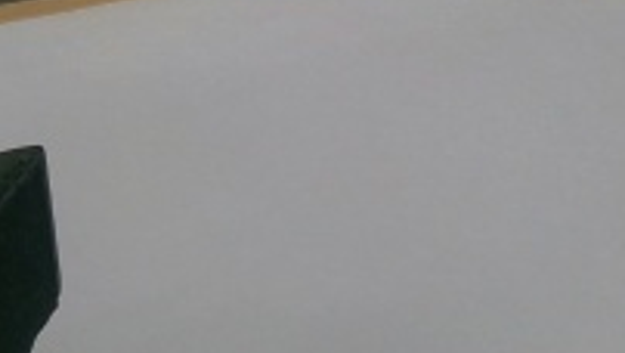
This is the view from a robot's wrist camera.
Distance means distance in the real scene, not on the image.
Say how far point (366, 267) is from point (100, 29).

24.5 cm

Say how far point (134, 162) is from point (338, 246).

9.7 cm

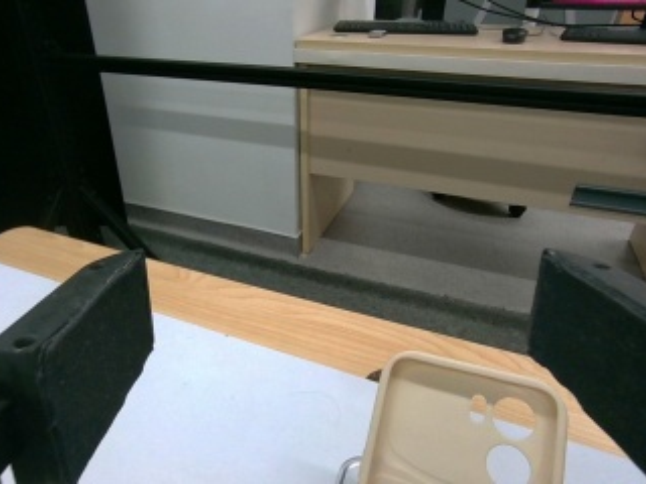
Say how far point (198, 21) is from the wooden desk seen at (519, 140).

99.5 cm

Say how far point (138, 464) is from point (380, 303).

119.2 cm

